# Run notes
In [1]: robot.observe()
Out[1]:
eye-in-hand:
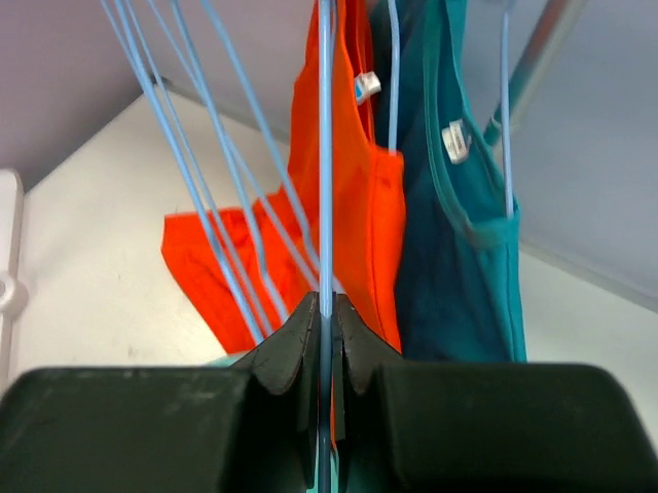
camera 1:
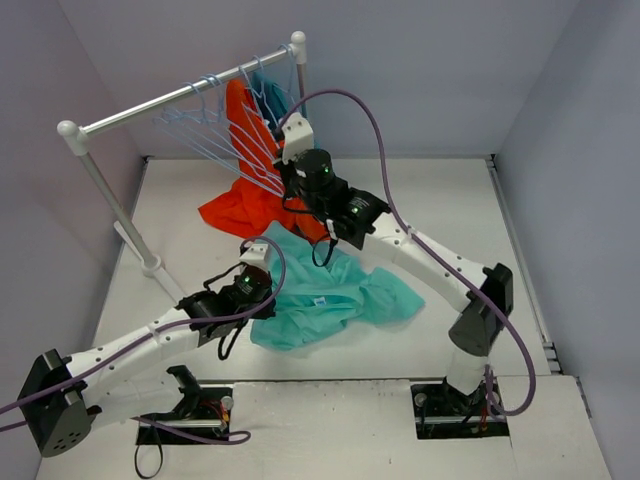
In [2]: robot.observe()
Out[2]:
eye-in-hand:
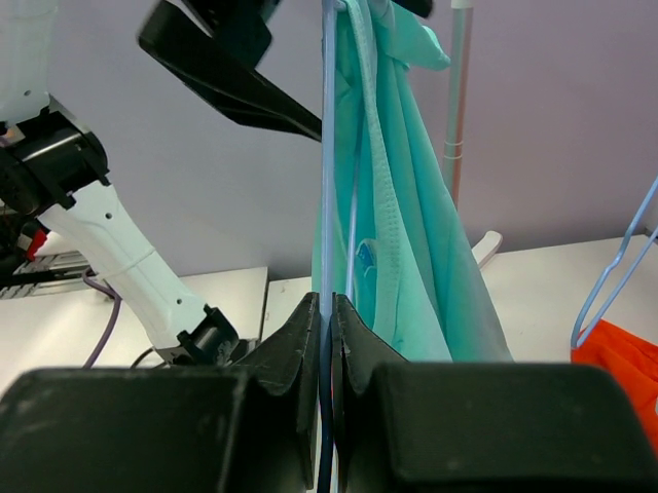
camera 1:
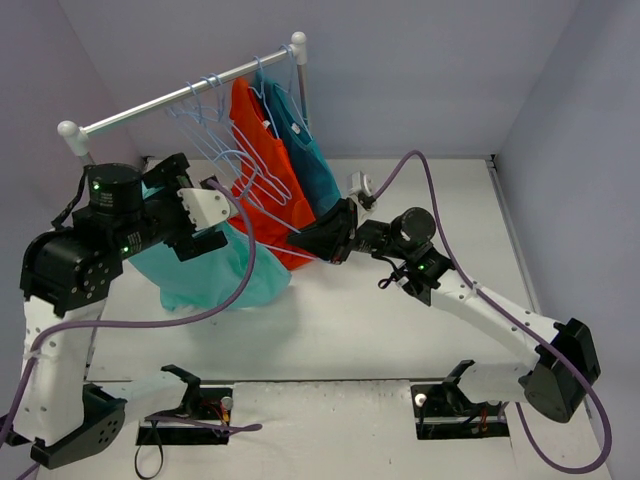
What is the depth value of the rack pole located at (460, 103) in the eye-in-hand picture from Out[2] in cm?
Approximately 47.7 cm
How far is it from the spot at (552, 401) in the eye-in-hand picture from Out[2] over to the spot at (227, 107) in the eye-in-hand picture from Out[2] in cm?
Approximately 22.9 cm
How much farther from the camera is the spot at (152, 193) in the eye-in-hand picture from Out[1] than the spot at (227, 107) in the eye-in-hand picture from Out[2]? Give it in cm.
35.4 cm
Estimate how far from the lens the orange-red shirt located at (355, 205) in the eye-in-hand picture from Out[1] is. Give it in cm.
Approximately 22.1 cm
